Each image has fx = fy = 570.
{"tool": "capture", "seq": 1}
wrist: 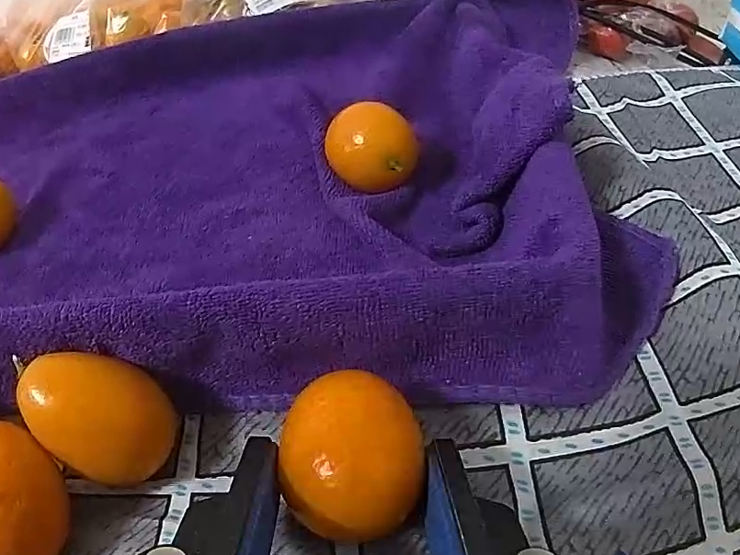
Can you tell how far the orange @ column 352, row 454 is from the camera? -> 10.3 cm from the camera.
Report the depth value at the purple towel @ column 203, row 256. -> 18.5 cm from the camera.
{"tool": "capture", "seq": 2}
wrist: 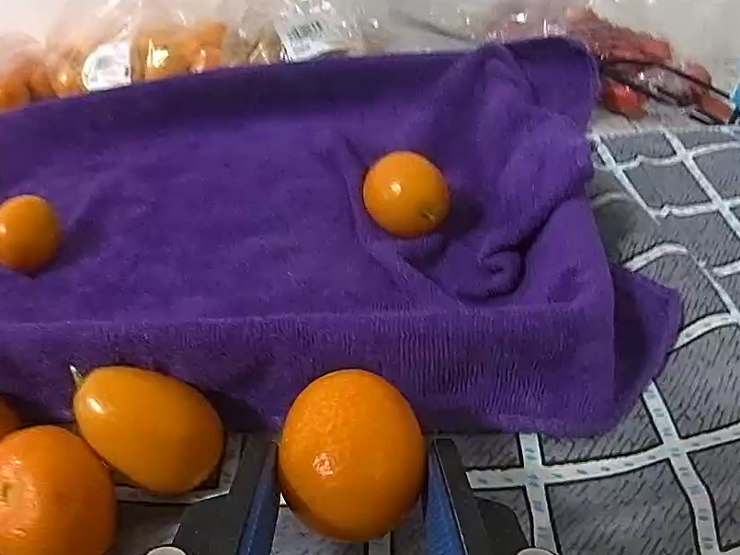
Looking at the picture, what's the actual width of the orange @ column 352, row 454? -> 2.9 cm wide.
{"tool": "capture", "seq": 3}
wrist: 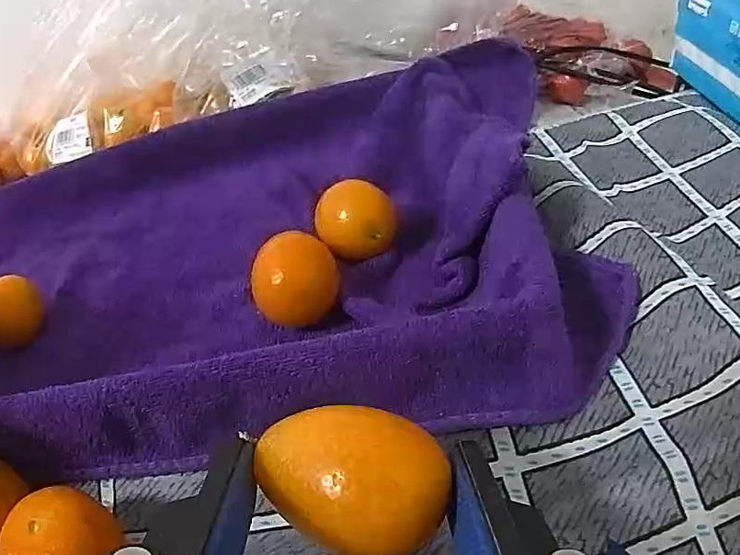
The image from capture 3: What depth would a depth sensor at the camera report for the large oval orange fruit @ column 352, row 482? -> I'd estimate 10.0 cm.
